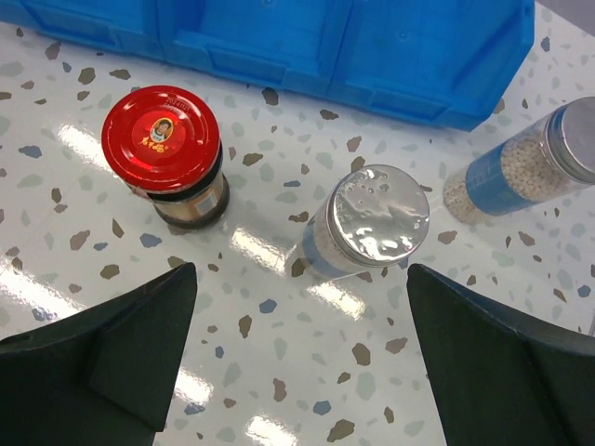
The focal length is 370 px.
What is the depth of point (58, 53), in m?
0.349
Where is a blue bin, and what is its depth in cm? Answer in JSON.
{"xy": [434, 62], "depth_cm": 40.6}
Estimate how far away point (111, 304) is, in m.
0.100
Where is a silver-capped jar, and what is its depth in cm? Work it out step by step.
Position in the image: (368, 227)
Edge pixels: (327, 198), (405, 258)
Size in pixels = √((405 - 327)² + (258 - 198)²) = 98 px
Physical size ≈ 5.4 cm
Depth = focal length × physical size / size in pixels = 370 × 5.4 / 98 = 20.4 cm
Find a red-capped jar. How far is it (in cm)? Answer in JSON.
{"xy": [162, 144], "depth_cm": 20.8}
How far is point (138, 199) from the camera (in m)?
0.332
